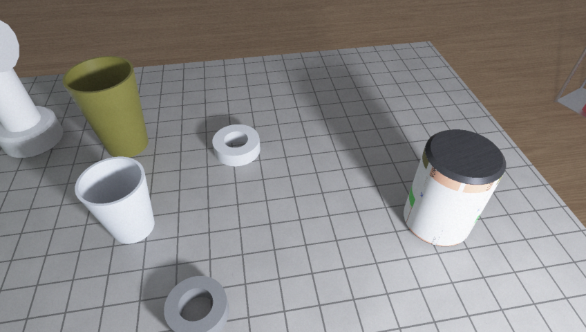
Question: How far is the cup located at (110, 104) from me, looking through this camera?
A. 44.8 cm
B. 22.0 cm
C. 31.4 cm
Answer: A.

Question: Okay, pixel (106, 149) versus pixel (425, 189): which one's closer to the camera?
A. pixel (425, 189)
B. pixel (106, 149)
Answer: A.

Question: I need the actual distance from the cup located at (110, 104) to pixel (229, 137), not the on-screen one.
A. 6.1 cm
B. 23.9 cm
C. 15.2 cm
D. 9.6 cm
Answer: C.

Question: How far into the scene is pixel (397, 171), counting from the camera?
A. 27.0 cm
B. 93.7 cm
C. 50.3 cm
Answer: C.

Question: How far is pixel (243, 149) from where the picture was taken?
A. 73.2 cm
B. 50.4 cm
Answer: B.

Question: How far off is pixel (229, 137) from whoever took this picture?
A. 113.1 cm
B. 53.0 cm
C. 241.3 cm
Answer: B.

